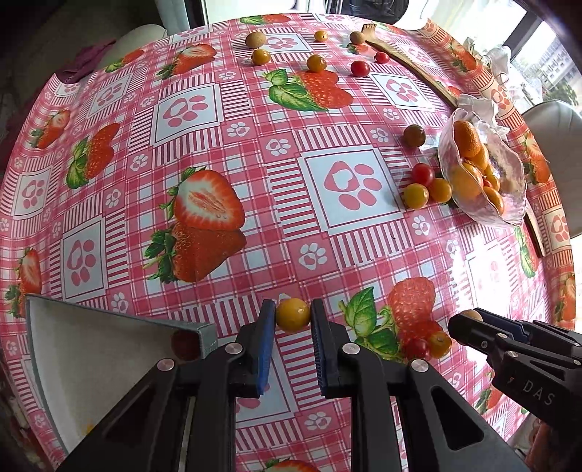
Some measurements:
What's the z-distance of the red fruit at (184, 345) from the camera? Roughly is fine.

About 13cm

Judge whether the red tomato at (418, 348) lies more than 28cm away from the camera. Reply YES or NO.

NO

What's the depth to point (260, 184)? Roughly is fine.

About 16cm

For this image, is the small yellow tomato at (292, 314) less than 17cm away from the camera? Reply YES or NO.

YES

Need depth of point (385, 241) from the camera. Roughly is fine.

About 16cm

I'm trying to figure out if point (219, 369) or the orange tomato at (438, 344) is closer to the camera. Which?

Point (219, 369)

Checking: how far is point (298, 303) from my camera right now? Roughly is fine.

About 12cm

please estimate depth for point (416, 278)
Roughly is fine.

About 16cm

